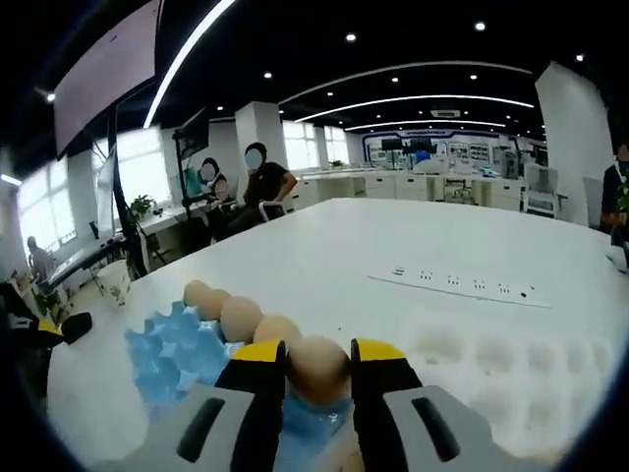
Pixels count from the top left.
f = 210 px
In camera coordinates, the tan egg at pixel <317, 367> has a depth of 8.8 centimeters.
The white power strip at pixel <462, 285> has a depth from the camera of 23.2 centimeters.
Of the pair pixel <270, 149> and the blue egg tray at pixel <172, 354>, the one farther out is pixel <270, 149>.
